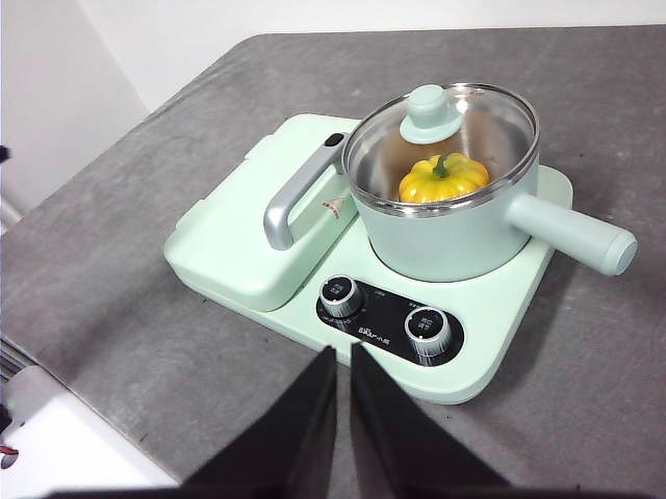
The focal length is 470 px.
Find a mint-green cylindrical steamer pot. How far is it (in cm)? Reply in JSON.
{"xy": [459, 238], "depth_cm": 35.4}
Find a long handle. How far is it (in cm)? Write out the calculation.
Position in the image: (605, 246)
Opposite edges: (564, 251), (579, 214)
Apparent size = sqrt((579 - 564)**2 + (251 - 214)**2) = 40 px
True size ~ 2.7 cm
Distance from the camera = focal length * true size / apparent size = 470 * 2.7 / 40 = 31.7 cm
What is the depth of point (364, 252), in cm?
44.7
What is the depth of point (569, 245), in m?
0.317
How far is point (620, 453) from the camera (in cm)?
32.4
